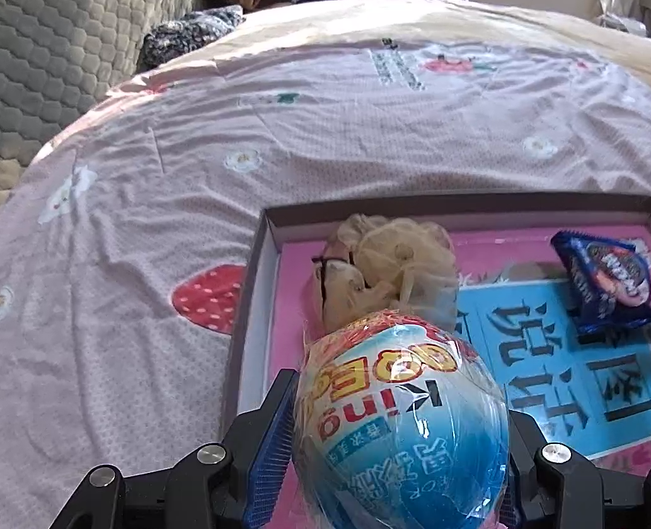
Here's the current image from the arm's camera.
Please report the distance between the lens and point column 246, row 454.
roughly 7.7cm
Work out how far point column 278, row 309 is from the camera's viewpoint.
roughly 22.8cm
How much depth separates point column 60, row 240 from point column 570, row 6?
roughly 152.7cm
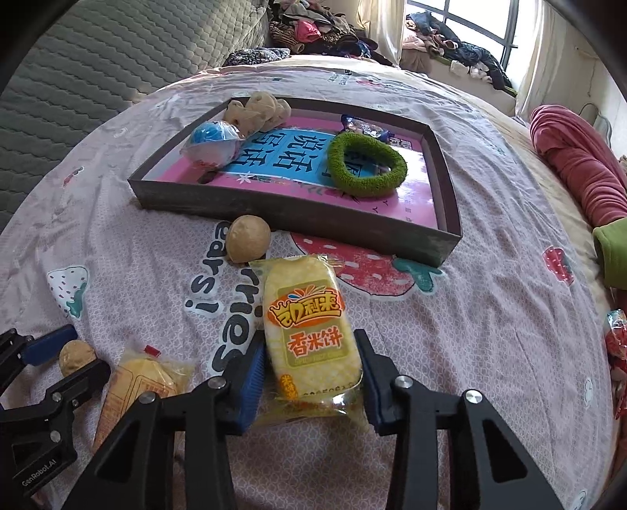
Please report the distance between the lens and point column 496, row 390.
roughly 10.5cm
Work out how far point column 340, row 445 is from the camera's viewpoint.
roughly 9.3cm
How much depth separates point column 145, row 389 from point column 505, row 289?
roughly 7.0cm
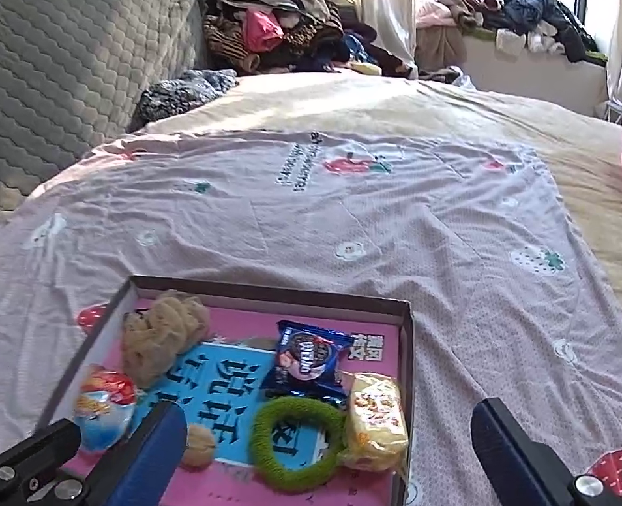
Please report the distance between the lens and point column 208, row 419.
roughly 30.6cm
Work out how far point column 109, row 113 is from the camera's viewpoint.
roughly 99.6cm
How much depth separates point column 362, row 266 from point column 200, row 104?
roughly 70.8cm
